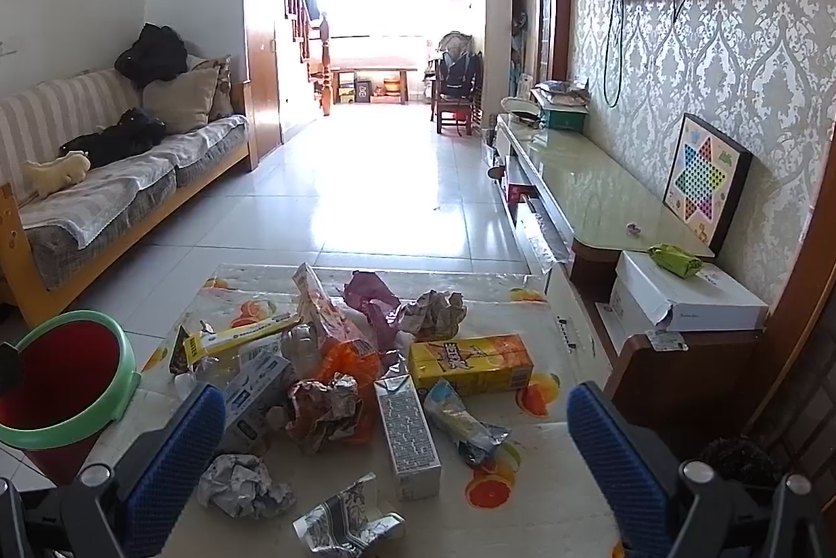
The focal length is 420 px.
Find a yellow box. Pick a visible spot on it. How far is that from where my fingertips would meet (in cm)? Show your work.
Where the fingertips would meet: pixel (399, 381), depth ≈ 12.9 cm
Yellow box: pixel (471, 362), depth ≈ 43.1 cm
Forward = object depth - fingertip depth = 43.1 - 12.9 = 30.2 cm
Right of the fingertips ≈ 7.9 cm
Down from the fingertips ≈ 6.6 cm
Total distance = √(forward² + right² + down²) = √(30.2² + 7.9² + 6.6²) = 31.9 cm
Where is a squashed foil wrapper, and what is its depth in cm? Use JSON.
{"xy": [347, 527], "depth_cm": 27.8}
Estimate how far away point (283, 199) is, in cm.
212.2
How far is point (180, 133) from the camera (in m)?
1.953
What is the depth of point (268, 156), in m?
2.820
